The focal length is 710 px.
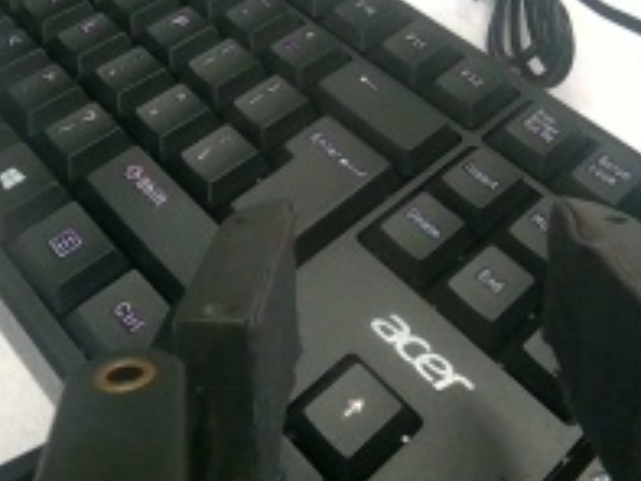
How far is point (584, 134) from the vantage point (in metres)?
0.16

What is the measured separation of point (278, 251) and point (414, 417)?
5.6 cm

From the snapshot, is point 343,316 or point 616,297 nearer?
point 616,297

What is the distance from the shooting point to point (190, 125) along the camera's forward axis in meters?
0.17

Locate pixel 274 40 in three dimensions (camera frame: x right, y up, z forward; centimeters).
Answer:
(-1.2, 5.2, 18.4)

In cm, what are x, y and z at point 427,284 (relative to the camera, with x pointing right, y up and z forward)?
(2.2, -0.9, 14.5)

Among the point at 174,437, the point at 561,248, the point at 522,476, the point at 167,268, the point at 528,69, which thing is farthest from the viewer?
the point at 528,69

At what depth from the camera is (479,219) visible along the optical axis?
0.15 meters

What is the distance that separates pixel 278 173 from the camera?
15.7 centimetres

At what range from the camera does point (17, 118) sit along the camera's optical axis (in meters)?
0.18

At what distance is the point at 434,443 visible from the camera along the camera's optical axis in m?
0.13

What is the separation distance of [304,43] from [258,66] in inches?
0.54

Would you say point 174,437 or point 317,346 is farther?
point 317,346

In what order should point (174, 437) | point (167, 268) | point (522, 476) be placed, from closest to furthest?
1. point (174, 437)
2. point (522, 476)
3. point (167, 268)

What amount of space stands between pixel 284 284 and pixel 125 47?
0.391 ft

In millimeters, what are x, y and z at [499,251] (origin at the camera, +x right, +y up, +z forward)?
(37, -2, 143)

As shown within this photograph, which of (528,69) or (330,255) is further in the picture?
(528,69)

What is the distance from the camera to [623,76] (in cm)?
20.4

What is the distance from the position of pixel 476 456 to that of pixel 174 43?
0.12 metres

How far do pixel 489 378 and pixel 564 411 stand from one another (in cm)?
1.5

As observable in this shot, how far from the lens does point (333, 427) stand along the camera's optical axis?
12.6 cm

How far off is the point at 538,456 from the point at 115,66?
134 millimetres

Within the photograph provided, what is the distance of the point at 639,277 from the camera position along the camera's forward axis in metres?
0.08
